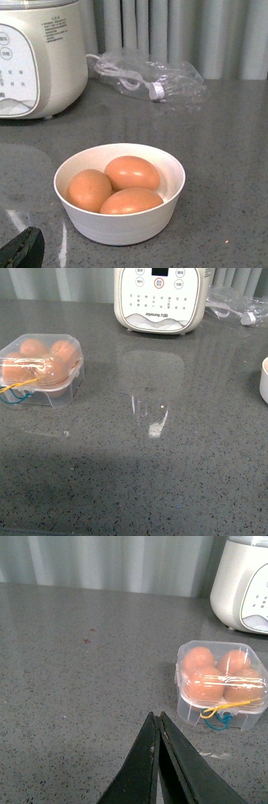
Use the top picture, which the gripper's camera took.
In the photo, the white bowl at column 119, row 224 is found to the left of the gripper.
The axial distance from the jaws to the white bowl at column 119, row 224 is 12.4 cm.
